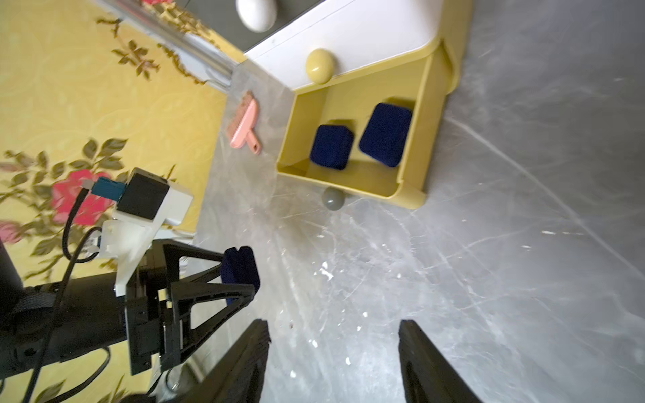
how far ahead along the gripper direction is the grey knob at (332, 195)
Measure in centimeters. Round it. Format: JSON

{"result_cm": 19}

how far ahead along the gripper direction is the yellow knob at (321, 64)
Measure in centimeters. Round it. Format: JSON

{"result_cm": 19}

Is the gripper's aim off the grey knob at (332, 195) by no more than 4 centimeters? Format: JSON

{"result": true}

